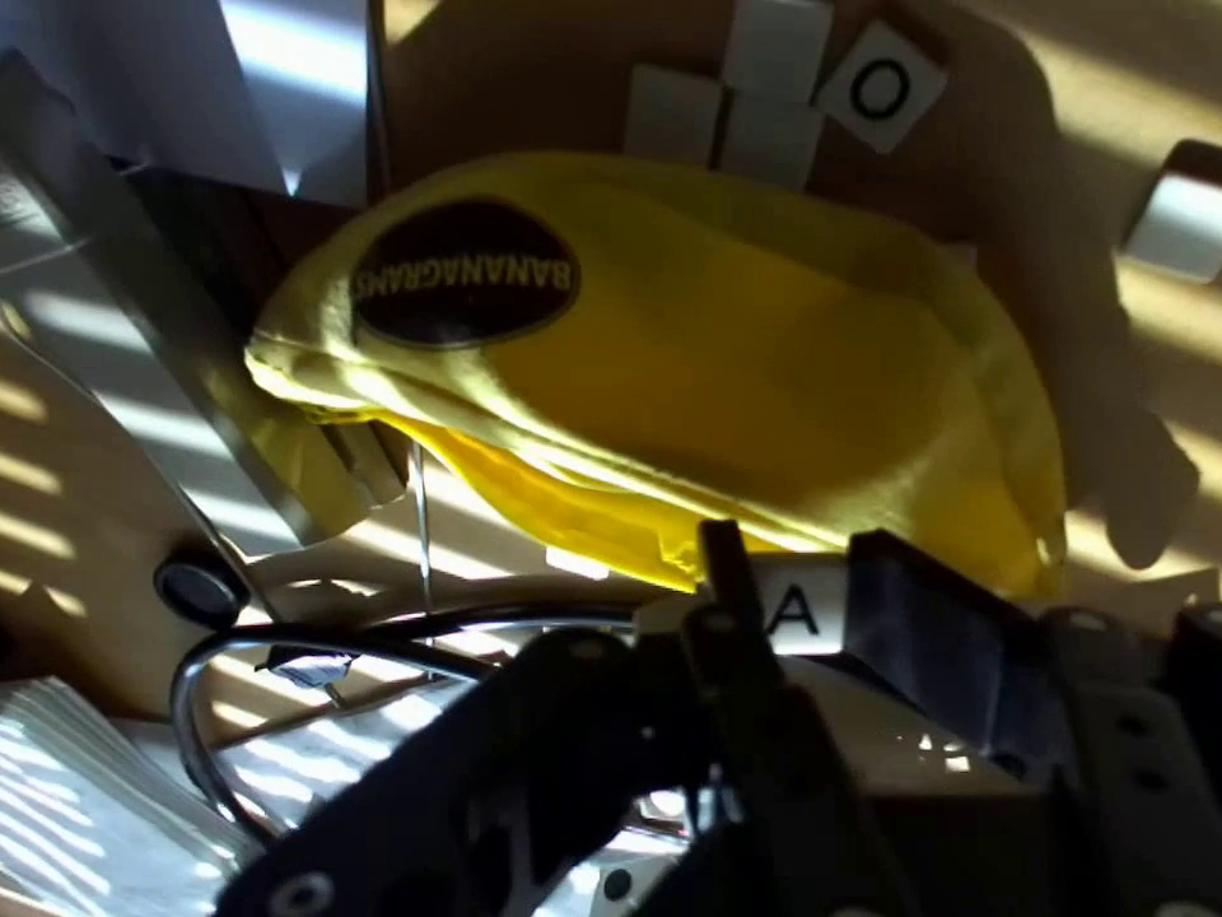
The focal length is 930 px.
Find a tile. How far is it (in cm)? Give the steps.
Pixel: (882, 87)
Endpoints: (843, 59), (920, 116)
Apparent size = √((920 − 843)² + (116 − 59)²) = 96 px
Physical size ≈ 1.9 cm
Depth = focal length × physical size / apparent size = 930 × 1.9 / 96 = 18.4 cm
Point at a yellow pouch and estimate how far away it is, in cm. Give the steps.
Pixel: (674, 345)
Endpoints: (293, 273), (1062, 477)
Apparent size = √((1062 − 293)² + (477 − 273)²) = 796 px
Physical size ≈ 17.1 cm
Depth = focal length × physical size / apparent size = 930 × 17.1 / 796 = 20.0 cm
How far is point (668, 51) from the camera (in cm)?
18.9
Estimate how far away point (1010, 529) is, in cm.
20.3
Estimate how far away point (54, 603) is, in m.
0.350
